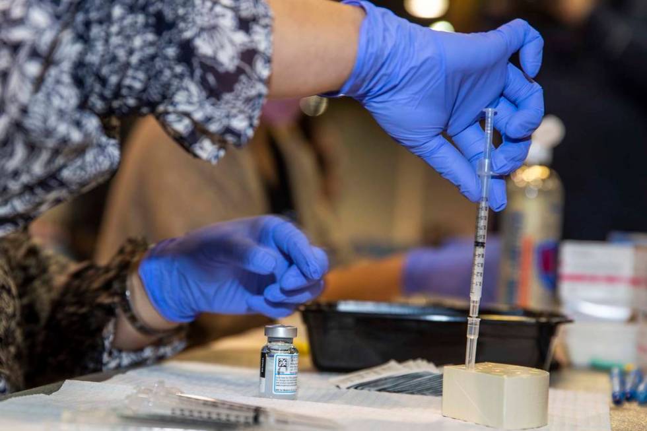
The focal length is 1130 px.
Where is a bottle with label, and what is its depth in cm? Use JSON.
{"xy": [533, 225], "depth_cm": 102.5}
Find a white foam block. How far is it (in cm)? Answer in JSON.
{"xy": [496, 395], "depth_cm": 64.8}
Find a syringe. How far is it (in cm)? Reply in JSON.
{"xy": [480, 244], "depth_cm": 70.7}
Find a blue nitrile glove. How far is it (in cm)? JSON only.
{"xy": [234, 270], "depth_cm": 79.2}
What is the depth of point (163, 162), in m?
1.24
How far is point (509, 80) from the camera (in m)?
0.71
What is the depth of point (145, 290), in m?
0.81
